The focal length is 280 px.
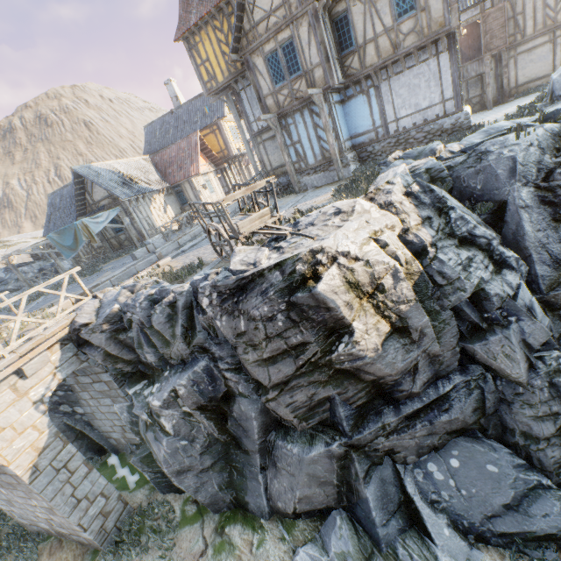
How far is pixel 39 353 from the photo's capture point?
754 centimetres

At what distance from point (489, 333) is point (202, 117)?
28.2m

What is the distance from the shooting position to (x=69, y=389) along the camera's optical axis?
10414 mm

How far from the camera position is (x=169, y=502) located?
29.3 ft

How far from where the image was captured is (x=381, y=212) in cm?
648

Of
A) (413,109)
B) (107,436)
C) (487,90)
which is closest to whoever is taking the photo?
(107,436)

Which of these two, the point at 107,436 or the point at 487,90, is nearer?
the point at 107,436

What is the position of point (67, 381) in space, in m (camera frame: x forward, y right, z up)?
(10.23, -7.78, -3.69)

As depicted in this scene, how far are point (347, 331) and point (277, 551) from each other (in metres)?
6.21

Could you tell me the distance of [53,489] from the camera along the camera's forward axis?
24.1 feet

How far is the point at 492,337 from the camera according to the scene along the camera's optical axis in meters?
6.29

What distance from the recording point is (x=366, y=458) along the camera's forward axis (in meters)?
6.89

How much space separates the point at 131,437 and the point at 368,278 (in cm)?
1121

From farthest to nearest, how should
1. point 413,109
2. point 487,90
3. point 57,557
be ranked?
point 487,90 > point 413,109 > point 57,557

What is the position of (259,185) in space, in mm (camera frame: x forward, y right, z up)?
(7105, -522, 2409)

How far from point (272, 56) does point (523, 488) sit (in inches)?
696

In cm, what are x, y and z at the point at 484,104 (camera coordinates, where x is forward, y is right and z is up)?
(1898, 1379, 1189)

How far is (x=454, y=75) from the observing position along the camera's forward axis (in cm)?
1172

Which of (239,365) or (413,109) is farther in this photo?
(413,109)

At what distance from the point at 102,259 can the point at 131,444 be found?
1596 centimetres

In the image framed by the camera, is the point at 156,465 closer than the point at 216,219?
Yes

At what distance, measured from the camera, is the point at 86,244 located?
2284 centimetres

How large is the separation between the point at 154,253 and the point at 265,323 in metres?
11.7
